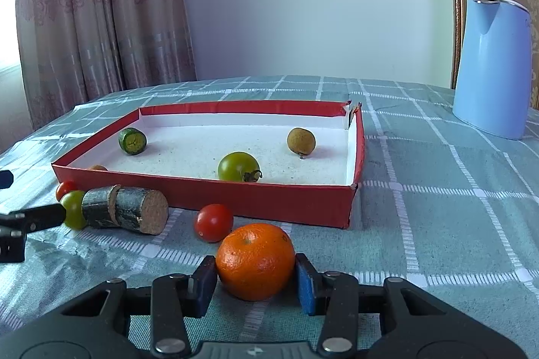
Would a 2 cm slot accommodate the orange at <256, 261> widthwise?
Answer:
Nope
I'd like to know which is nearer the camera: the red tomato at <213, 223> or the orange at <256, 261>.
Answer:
The orange
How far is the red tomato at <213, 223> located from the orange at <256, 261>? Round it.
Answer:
Around 7 cm
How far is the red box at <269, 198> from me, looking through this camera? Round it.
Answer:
Around 20 cm
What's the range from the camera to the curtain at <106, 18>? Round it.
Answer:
Around 88 cm
